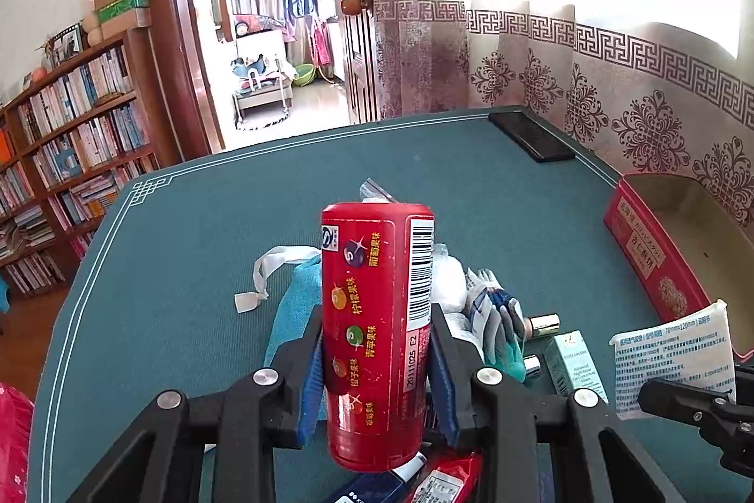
If a divider were set up midway between the black phone and the red canister, which compartment would the red canister end up in, from the camera's view: left or right?
Answer:
left
Imagine a barrier running down the left edge of the frame. Which would be nearer to it sideways, the black phone or the red canister?
Answer:
the red canister
From the camera's own point of view, is the small teal carton at 577,365 toward its left or right?
Answer:
right
To drag a selection box from the center of the black phone to the center of the red canister in top-origin pixel coordinates, would the y displacement be positive or negative?
Answer:
positive
Comparing closeness to the camera, which of these claims is a mistake: the red canister is nearer or the black phone is nearer?
Answer:
the black phone is nearer
If a level laser beam moves upward across the image from its bottom, which of the red canister or the black phone does it cross first?
Answer:
the red canister
